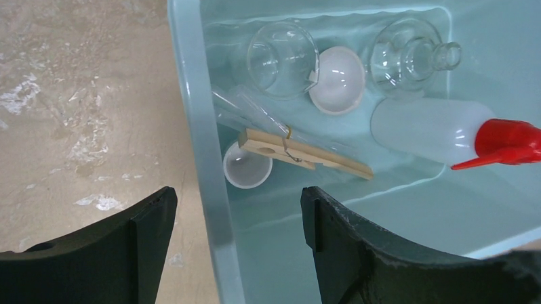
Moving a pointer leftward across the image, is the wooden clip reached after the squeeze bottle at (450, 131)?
yes
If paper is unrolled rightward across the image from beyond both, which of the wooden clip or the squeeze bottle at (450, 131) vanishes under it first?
the wooden clip
